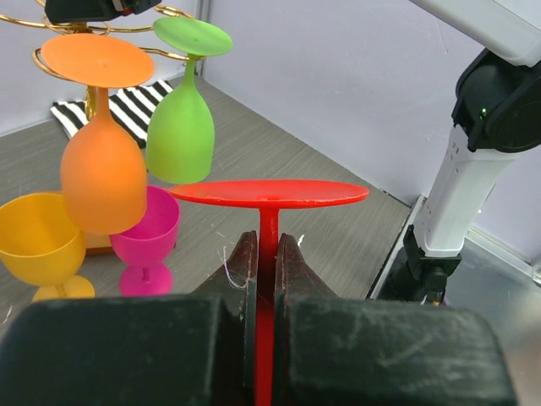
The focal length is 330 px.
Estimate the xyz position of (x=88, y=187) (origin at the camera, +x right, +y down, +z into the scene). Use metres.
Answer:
(-0.162, -0.015, 0.292)

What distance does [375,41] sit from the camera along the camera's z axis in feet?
2.293

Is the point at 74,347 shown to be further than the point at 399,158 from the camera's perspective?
No

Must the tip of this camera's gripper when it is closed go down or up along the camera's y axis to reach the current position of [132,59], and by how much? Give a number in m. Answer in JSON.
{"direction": "up", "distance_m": 0.130}

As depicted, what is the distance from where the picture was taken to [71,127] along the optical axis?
2.151ft

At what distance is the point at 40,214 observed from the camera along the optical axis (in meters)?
0.365

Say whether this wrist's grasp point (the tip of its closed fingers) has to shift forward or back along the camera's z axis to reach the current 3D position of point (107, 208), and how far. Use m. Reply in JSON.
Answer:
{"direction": "forward", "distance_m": 0.161}

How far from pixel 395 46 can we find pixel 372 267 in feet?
1.497

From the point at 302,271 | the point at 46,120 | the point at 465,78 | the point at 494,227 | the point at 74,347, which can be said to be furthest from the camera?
the point at 494,227

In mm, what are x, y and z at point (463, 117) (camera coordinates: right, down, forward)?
(211, -95, 359)

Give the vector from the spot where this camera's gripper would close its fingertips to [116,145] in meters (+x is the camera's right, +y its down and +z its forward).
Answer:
(-0.133, -0.069, 0.139)

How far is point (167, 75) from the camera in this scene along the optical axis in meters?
0.917

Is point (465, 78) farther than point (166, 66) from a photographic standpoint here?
No

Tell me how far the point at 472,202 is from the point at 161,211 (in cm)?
38.7

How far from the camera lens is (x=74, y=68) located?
0.754 ft

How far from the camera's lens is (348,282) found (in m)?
0.587

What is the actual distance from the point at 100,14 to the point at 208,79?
2.486 feet

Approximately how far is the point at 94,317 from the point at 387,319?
0.097 ft

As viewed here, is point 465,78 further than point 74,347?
Yes

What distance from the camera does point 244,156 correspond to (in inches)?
29.66

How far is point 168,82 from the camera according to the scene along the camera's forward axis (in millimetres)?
848

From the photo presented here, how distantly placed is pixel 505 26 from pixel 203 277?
47.1 cm

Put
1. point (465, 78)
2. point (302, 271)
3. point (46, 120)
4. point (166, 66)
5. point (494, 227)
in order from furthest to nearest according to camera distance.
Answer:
point (166, 66) → point (494, 227) → point (46, 120) → point (465, 78) → point (302, 271)

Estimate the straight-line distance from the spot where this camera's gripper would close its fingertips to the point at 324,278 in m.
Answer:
0.456

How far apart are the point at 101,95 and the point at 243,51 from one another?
707 millimetres

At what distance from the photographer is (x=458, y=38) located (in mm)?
618

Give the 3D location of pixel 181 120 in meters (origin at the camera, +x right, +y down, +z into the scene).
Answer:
(-0.096, -0.090, 0.354)
